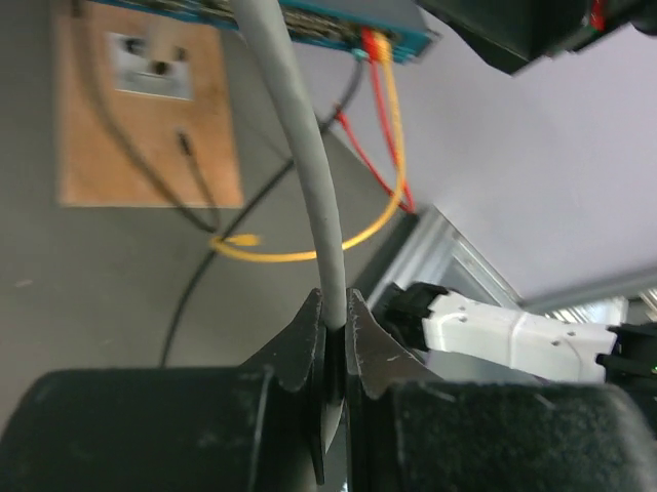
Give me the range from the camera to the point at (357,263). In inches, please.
26.6 inches
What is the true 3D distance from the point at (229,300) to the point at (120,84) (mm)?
341 millimeters
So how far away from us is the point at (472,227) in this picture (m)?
0.790 meters
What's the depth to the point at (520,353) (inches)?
16.6 inches
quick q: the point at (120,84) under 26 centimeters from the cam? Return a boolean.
False
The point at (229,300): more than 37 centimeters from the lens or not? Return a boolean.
True
